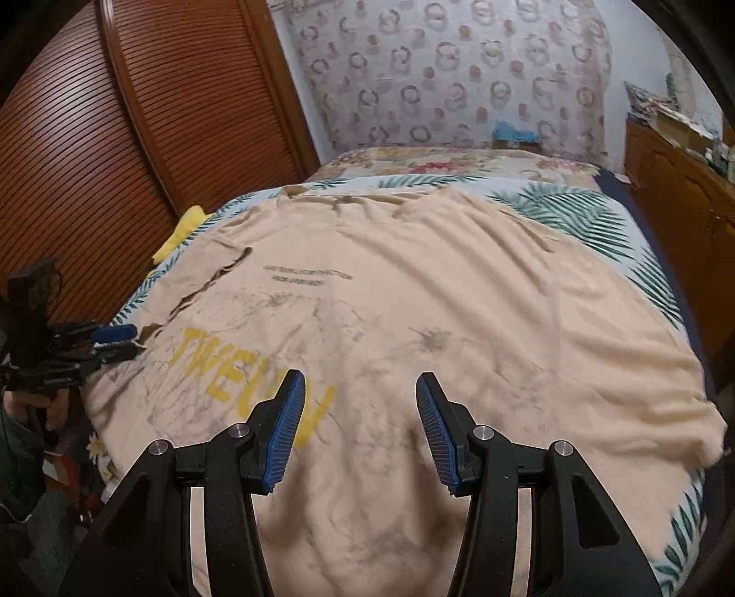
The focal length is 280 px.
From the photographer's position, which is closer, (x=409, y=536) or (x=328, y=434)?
(x=409, y=536)

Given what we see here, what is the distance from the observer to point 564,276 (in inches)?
6.94

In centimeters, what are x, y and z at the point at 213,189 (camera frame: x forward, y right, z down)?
(91.7, -56.4, -44.1)

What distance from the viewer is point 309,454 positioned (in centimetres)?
14.0

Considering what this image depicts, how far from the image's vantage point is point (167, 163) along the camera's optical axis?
71.5 cm

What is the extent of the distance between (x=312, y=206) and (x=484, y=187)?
0.753 feet

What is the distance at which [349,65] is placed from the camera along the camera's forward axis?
5.072 ft

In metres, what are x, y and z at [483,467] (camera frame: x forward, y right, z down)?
(0.063, 0.034, 0.044)

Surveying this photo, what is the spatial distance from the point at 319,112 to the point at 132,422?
245.6cm

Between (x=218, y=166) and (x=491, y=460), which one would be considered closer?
(x=491, y=460)

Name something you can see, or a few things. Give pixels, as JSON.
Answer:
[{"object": "wooden louvred doors", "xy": [138, 138]}, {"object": "patterned headboard cover", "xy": [460, 69]}]

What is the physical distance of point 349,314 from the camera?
209 millimetres

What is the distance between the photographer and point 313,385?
175mm

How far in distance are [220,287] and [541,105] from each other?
2.125 meters

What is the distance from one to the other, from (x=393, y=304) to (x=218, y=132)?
43.80 inches

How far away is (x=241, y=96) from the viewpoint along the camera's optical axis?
0.899 metres

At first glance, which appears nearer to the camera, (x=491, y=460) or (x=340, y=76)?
(x=491, y=460)

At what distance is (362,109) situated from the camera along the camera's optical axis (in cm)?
181.4
